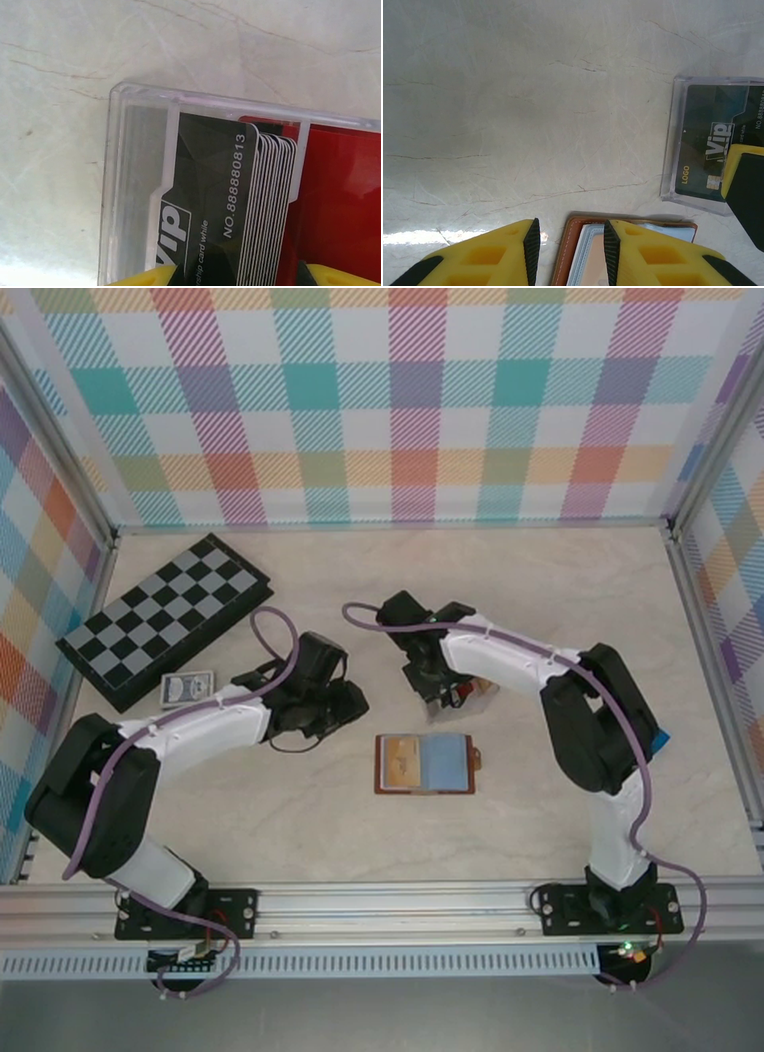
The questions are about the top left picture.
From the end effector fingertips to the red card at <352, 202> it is 0.040 meters.
